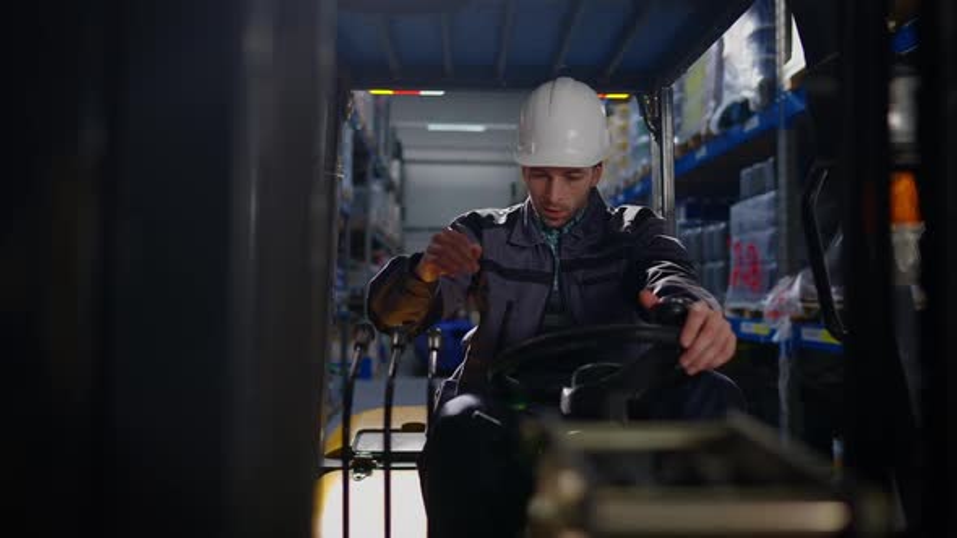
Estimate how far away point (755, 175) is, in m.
3.36
